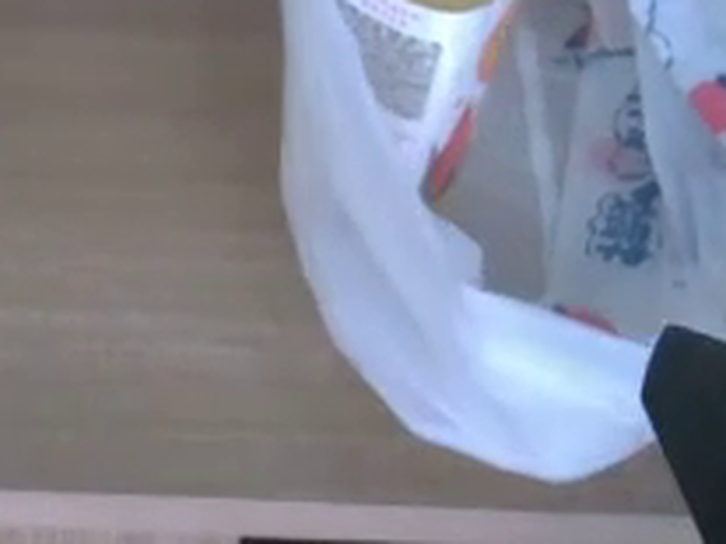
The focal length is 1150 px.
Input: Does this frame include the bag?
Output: Yes
